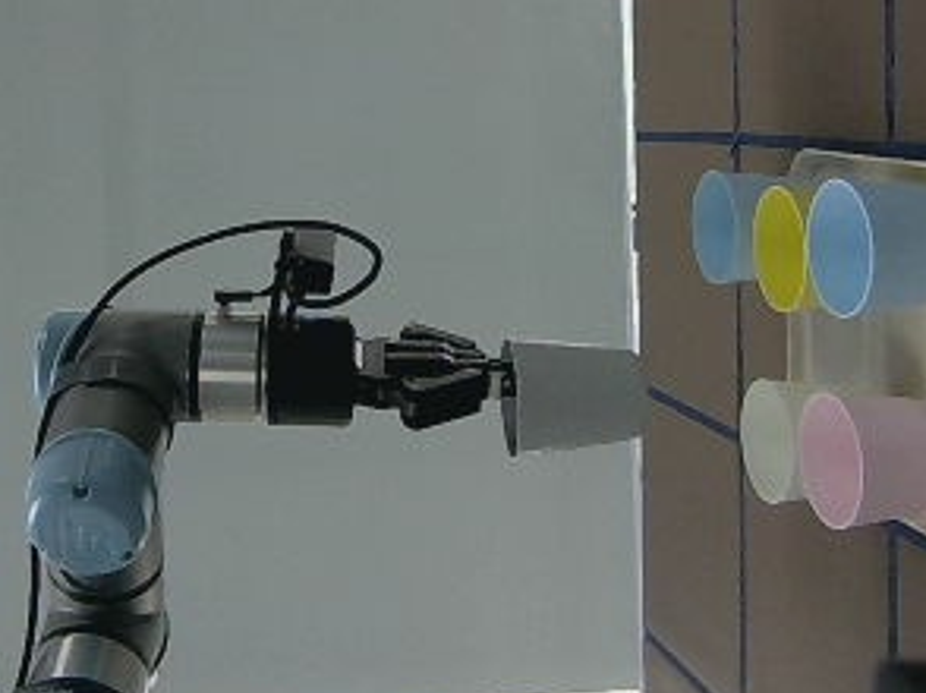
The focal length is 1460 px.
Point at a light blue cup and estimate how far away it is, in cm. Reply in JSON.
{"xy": [889, 244], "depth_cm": 77.5}
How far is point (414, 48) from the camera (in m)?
2.563
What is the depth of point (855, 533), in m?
0.971
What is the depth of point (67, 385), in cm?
90.6
